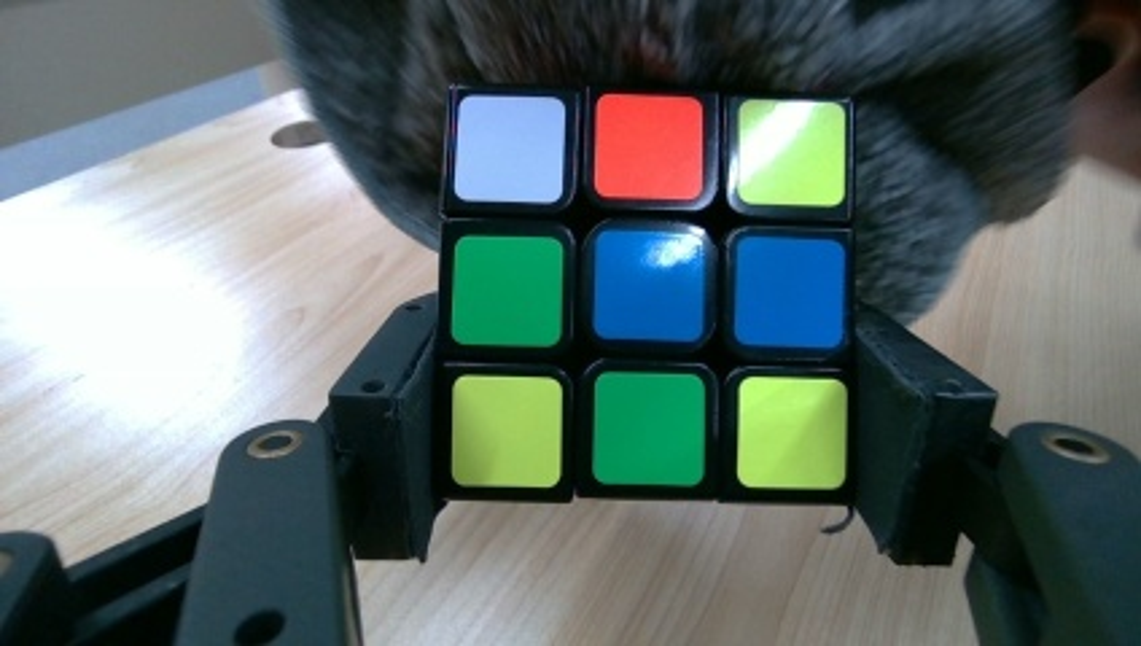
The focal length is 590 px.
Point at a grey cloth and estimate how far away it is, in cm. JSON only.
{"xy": [953, 146], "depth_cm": 11.0}
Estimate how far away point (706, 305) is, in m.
0.09
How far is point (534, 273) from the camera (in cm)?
8.8
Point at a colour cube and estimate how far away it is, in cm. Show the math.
Pixel: (644, 332)
Endpoints: (443, 292), (852, 302)
Size in the image = √((852 − 443)² + (302 − 292)²) = 409 px
Real size ≈ 6.1 cm
Distance from the camera = focal length × real size ÷ size in the image = 590 × 6.1 ÷ 409 = 8.8 cm
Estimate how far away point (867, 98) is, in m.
0.09
